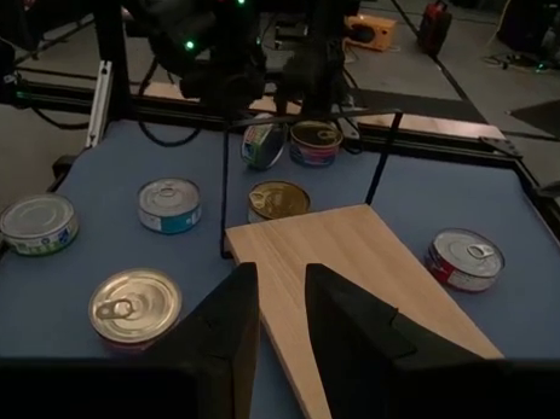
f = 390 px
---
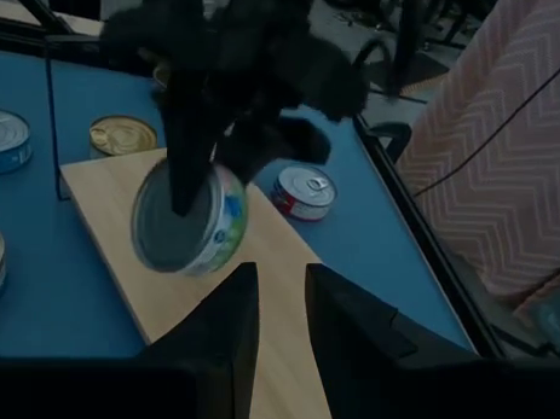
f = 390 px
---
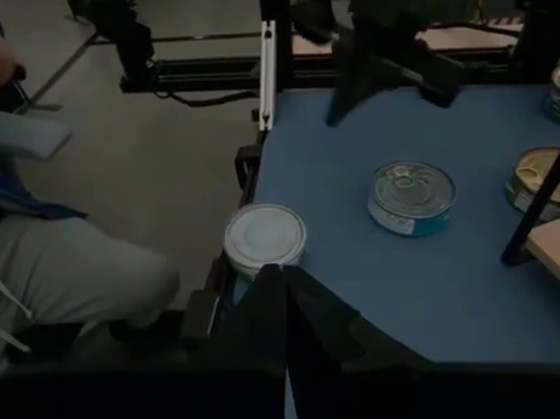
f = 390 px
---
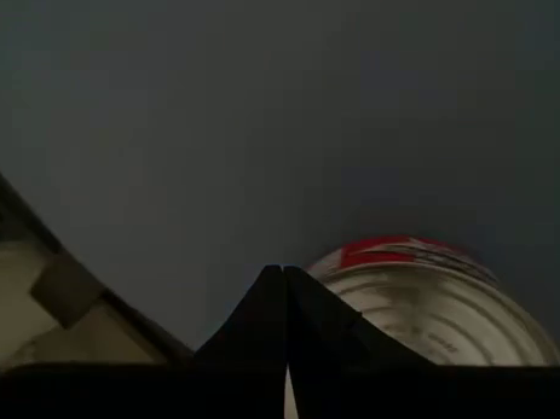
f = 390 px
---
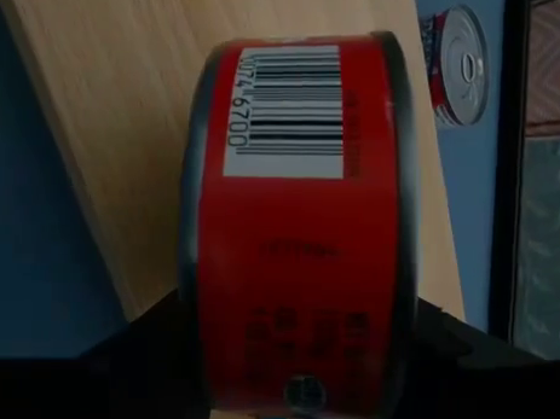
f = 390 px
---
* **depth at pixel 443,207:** 24.2 cm
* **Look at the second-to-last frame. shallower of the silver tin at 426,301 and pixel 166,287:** the silver tin at 426,301
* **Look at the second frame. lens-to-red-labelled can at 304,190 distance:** 51.9 cm
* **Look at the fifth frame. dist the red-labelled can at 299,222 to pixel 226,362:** 2.8 cm
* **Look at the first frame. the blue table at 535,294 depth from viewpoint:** 50.6 cm
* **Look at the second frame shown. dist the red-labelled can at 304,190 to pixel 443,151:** 154.0 cm
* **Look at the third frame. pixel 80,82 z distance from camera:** 235.5 cm
